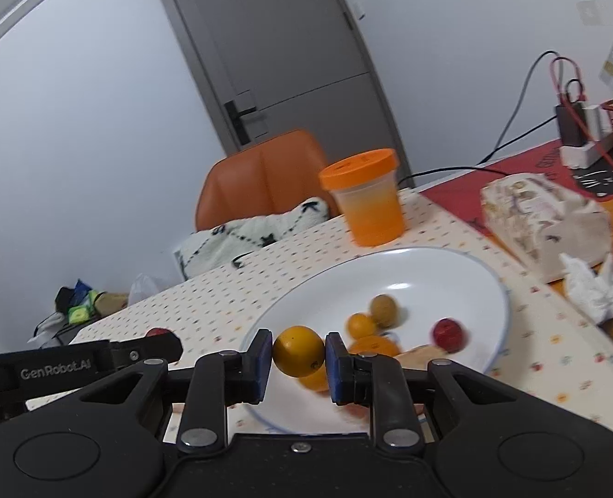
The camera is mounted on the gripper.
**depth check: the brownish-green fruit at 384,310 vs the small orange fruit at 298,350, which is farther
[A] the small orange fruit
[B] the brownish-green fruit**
[B]

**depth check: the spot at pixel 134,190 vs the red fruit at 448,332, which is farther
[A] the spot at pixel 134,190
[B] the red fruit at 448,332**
[A]

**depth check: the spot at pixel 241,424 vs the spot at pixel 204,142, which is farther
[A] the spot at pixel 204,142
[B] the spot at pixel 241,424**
[A]

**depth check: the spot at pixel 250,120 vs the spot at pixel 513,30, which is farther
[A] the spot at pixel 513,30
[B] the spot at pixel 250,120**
[B]

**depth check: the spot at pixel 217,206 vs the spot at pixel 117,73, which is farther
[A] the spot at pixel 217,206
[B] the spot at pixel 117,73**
[B]

